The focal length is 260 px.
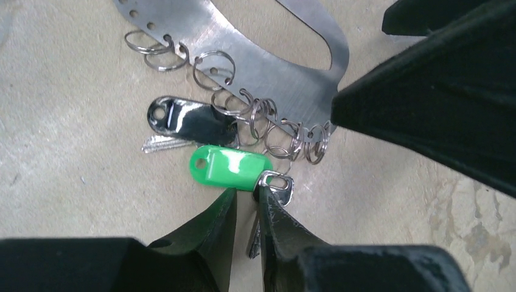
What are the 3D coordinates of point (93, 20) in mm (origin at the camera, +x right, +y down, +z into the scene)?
(-88, -67, 135)

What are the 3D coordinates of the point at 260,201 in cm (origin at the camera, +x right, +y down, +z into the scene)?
(-0.1, 2.6, 12.5)

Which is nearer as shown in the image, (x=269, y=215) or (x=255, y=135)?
(x=269, y=215)

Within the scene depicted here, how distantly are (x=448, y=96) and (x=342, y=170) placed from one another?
0.103 metres

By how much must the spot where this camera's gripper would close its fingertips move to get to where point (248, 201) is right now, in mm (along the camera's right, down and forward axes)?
(0, 6, 5)

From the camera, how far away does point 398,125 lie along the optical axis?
83mm

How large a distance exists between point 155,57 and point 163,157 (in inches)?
2.15

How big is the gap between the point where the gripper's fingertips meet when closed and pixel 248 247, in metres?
0.033

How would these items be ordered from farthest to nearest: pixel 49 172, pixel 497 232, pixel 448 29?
pixel 497 232 > pixel 49 172 > pixel 448 29

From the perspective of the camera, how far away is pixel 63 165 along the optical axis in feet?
0.430

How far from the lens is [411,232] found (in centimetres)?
18.1

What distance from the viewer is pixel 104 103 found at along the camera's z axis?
0.136m

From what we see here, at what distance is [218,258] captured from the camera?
0.082m

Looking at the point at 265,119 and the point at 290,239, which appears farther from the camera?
the point at 265,119

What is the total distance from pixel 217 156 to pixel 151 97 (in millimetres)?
49

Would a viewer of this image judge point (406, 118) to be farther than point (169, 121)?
No

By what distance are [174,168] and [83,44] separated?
7.9cm

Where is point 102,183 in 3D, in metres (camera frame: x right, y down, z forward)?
(-0.083, 0.018, 0.135)

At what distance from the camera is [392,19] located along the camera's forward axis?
148 millimetres

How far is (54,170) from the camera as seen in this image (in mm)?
130

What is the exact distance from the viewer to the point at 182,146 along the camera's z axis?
0.476 ft

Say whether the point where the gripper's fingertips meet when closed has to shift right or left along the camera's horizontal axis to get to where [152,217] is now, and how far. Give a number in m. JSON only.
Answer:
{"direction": "left", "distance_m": 0.052}

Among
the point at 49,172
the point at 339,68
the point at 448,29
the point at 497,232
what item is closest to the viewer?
the point at 448,29

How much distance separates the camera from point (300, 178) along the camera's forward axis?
0.530ft

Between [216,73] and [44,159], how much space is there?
98 mm

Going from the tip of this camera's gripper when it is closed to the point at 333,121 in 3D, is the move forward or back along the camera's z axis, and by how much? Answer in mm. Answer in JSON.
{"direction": "back", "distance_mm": 52}

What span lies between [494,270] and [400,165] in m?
0.118
